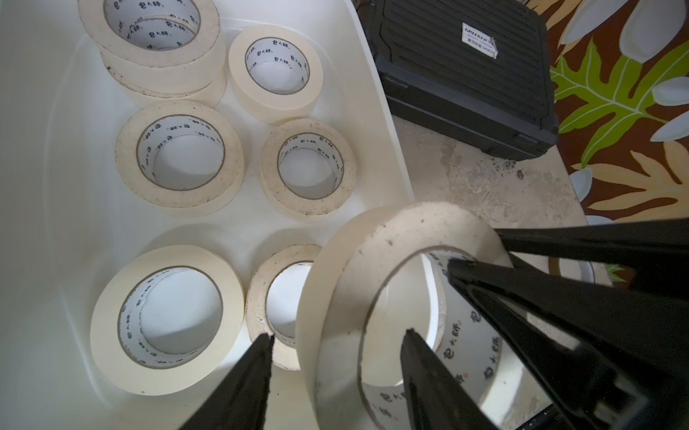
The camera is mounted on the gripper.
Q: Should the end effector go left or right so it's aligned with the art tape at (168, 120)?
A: left
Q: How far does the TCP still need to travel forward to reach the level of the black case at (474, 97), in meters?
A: 0.317
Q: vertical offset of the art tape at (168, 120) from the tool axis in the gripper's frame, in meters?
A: 0.053 up
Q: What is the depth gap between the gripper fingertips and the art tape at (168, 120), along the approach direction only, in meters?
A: 0.208
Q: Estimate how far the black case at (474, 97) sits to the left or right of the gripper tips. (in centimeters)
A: 19.2 right
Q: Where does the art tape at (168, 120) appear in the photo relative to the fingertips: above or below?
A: above
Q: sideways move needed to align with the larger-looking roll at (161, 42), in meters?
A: 0.221 left
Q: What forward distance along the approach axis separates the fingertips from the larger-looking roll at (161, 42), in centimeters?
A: 28.9
